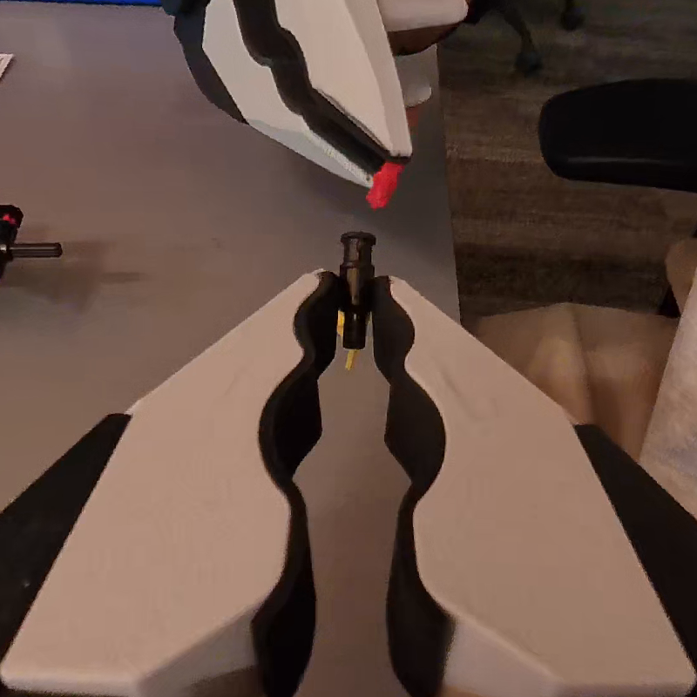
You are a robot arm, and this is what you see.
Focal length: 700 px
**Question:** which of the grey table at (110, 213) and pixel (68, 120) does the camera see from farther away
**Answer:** Pixel (68, 120)

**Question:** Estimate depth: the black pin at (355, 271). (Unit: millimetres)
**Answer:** 143 mm

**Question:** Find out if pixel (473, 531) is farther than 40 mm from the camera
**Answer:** Yes

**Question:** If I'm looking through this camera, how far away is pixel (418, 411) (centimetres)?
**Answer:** 10.1 cm

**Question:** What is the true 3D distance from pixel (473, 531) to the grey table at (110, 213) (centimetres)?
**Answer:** 26.8 cm

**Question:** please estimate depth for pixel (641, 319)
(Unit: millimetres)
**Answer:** 337 mm

